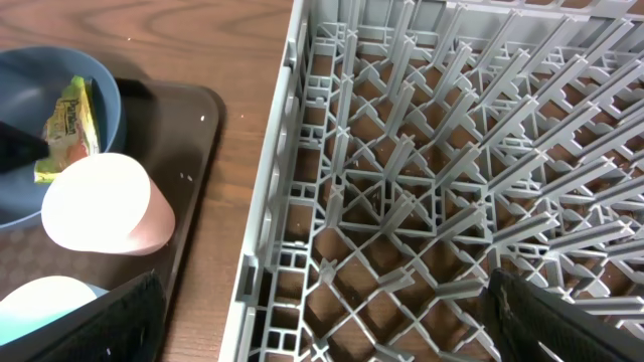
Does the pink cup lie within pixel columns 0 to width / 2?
yes

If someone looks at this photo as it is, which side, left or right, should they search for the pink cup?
left

